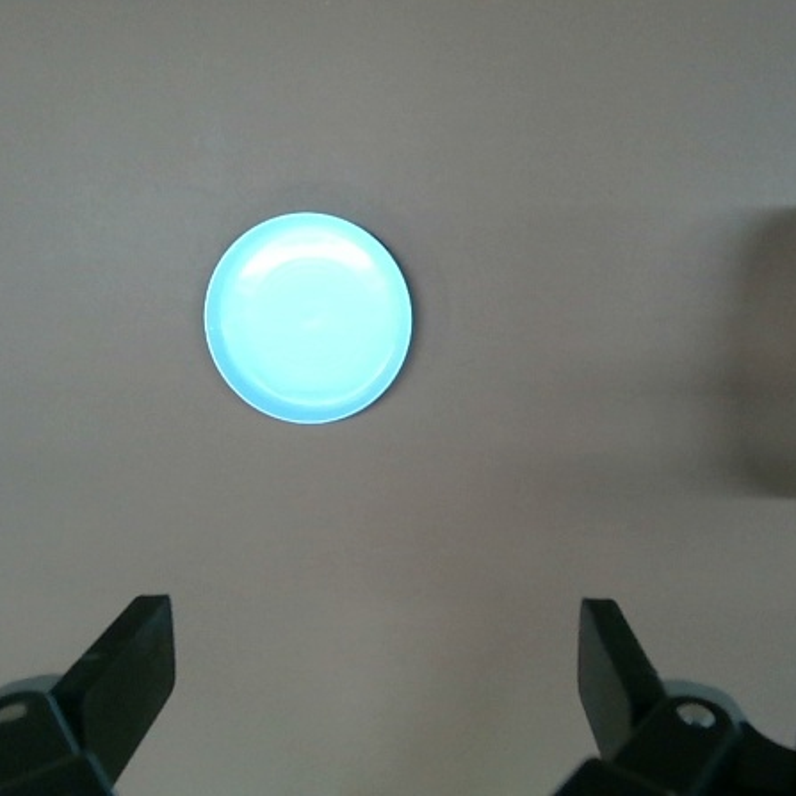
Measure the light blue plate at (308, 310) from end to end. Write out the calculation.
Real span ≈ 18.6 cm
Edge pixels: (308, 212), (308, 422)
Span in the image = 422 - 212 = 210 px
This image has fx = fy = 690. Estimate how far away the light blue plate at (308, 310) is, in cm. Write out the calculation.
Depth = focal length * real span / span in the image = 690 * 18.6 / 210 = 61.1 cm
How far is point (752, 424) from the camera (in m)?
0.61
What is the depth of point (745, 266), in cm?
59.7
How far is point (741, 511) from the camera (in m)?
0.62
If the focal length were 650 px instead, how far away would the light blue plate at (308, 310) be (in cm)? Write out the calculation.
Depth = focal length * real span / span in the image = 650 * 18.6 / 210 = 57.6 cm
